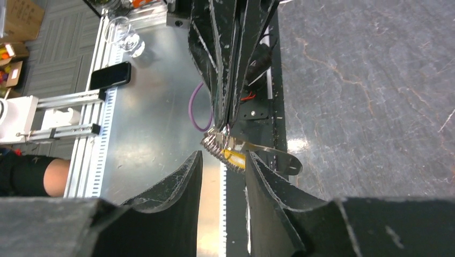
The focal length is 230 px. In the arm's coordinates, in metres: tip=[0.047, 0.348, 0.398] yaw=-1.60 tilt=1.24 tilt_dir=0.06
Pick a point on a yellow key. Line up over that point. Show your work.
Yellow key: pixel (234, 157)
Where the gripper would land: (234, 164)
Error right in the picture: about 0.000 m
Error up in the picture: about 0.005 m
Picture right, in the arm's axes = (cos(yaw), sin(yaw)) = (cos(-1.60), sin(-1.60)) = (-0.029, -1.000)
Picture up, in the arm's axes = (-sin(yaw), cos(yaw)) = (1.000, -0.029)
Move = error right * picture right + error up * picture up = 0.000 * (-0.029, -1.000) + 0.005 * (1.000, -0.029) = (0.005, 0.000) m
Goal = tip + move = (0.047, 0.348) + (0.005, 0.000) = (0.052, 0.348) m
Distance to move = sqrt(0.005^2 + 0.000^2) = 0.005 m
Lined up before the move (within 0.02 m)? 0.005 < 0.02, so yes
